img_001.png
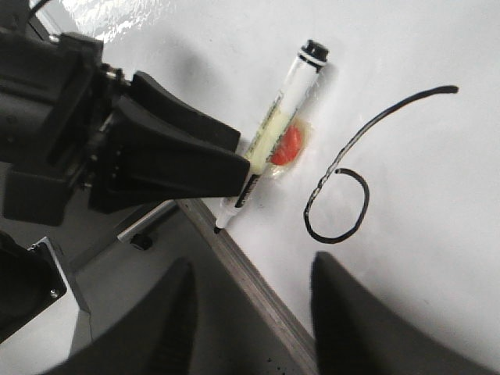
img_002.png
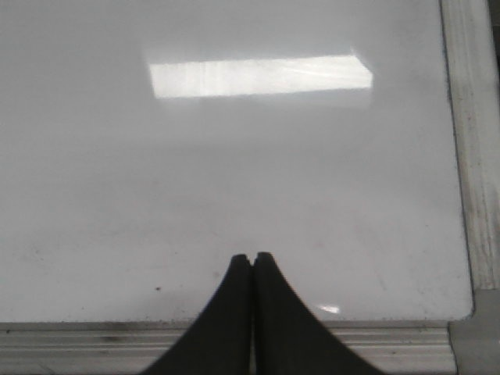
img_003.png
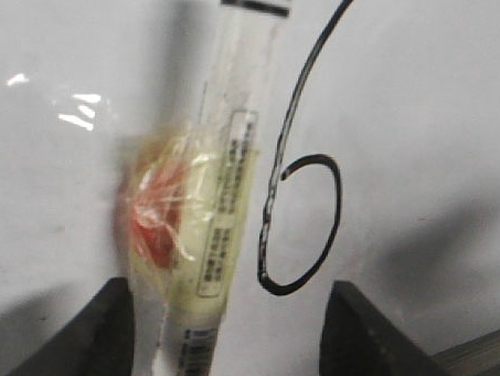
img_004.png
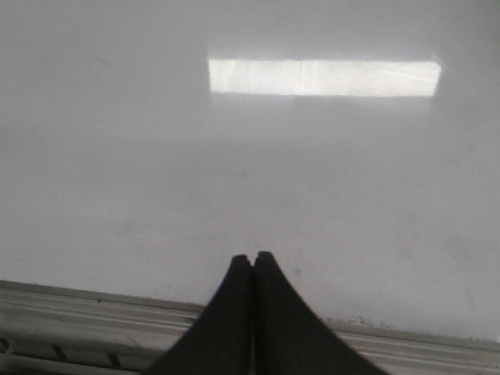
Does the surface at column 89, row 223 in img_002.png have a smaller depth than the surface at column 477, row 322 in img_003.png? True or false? True.
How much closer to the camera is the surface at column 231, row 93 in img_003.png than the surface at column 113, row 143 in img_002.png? 4.6 cm.
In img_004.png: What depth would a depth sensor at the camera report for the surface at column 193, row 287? 17.0 cm.
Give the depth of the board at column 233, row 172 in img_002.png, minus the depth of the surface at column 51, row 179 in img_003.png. 4.7 cm.
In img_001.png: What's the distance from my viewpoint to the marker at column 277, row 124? 22.3 cm.
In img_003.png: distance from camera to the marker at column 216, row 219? 12.0 cm.
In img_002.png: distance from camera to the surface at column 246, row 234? 15.4 cm.
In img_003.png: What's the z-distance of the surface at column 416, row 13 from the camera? 16.0 cm.
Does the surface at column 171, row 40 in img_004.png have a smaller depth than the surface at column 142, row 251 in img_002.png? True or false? False.
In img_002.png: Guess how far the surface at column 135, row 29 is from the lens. 17.2 cm.
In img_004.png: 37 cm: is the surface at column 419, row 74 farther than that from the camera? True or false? False.
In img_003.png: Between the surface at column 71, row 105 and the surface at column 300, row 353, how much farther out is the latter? 6.8 cm.
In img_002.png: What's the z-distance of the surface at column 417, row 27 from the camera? 16.8 cm.
